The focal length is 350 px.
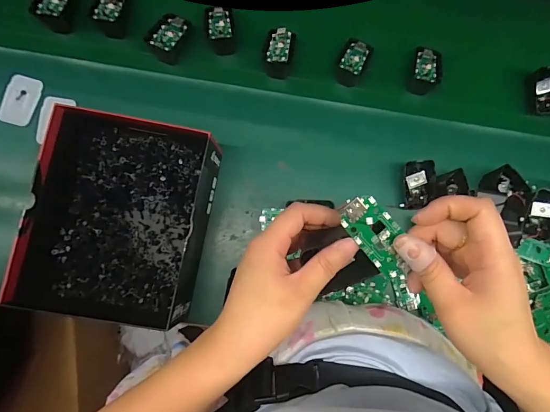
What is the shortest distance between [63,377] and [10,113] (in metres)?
0.591

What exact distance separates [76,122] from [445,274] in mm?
487

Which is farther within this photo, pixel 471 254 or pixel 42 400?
pixel 42 400

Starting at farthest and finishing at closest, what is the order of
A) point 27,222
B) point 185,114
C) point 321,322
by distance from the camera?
point 185,114, point 27,222, point 321,322

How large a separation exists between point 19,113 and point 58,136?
130 mm

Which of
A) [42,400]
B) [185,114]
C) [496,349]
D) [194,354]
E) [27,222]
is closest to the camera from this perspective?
[496,349]

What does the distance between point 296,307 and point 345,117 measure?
354mm

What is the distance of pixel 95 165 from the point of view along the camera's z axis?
499 millimetres

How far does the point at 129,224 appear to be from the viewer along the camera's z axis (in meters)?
0.509

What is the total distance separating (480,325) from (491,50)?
78.8 cm

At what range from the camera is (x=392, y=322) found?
0.326 metres

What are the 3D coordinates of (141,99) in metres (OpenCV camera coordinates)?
(-0.199, -0.162, 0.555)

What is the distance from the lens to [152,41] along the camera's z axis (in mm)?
520

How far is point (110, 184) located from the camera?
1.650ft

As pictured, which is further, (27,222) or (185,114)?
(185,114)

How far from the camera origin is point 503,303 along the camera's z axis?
19.1cm

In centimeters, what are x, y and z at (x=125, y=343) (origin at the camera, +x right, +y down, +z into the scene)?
(-39.7, 37.0, 98.9)

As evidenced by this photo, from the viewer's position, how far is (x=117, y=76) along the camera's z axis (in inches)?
21.23

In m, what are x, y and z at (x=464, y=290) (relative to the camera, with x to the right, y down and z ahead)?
(0.117, 0.052, 0.205)

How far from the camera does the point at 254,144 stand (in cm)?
52.3

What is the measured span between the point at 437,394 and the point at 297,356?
0.118 m

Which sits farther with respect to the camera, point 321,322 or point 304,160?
point 304,160

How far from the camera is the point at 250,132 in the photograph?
20.65 inches
